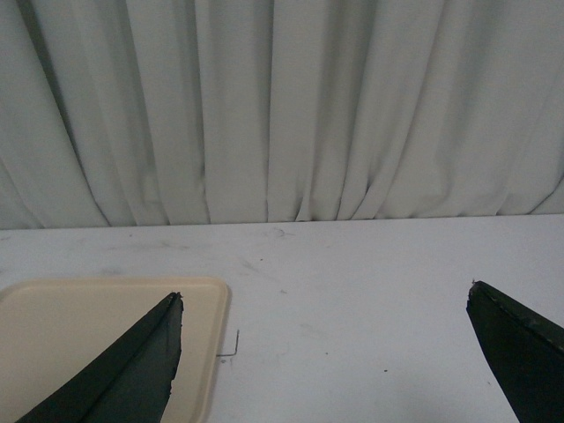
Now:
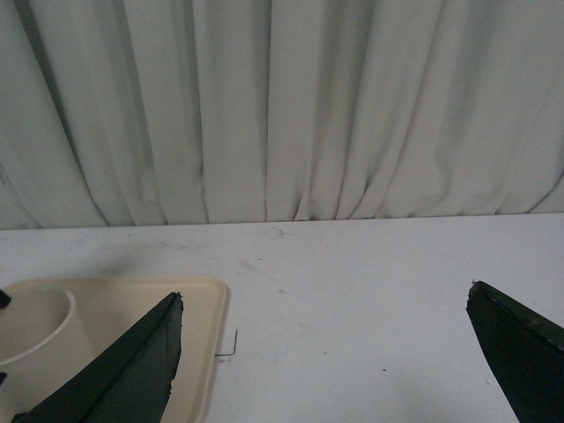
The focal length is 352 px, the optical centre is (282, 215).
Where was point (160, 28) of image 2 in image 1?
[163, 29]
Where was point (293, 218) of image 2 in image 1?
[295, 219]
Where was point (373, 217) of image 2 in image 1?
[374, 217]
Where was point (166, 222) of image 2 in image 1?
[168, 222]
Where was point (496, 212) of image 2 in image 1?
[497, 213]
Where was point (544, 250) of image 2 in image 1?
[545, 252]
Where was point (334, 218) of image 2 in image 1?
[335, 218]
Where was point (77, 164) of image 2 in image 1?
[78, 164]
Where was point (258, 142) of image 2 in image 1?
[260, 142]
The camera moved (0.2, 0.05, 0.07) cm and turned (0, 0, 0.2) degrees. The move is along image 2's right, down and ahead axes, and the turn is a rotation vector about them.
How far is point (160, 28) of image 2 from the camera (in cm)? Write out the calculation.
In image 1: (163, 29)
Lens distortion: small
With the camera's turn undone = (163, 29) rotated by (0, 0, -0.2) degrees = (162, 29)
Parallax in x = 162 − 160 = 2 px, too small to triangulate
Depth by eye ≈ 42.6 cm
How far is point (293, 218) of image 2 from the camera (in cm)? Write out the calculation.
In image 1: (295, 219)
Lens distortion: small
With the camera's turn undone = (295, 219) rotated by (0, 0, -0.2) degrees = (295, 219)
Parallax in x = 295 − 293 = 2 px, too small to triangulate
Depth by eye ≈ 62.9 cm
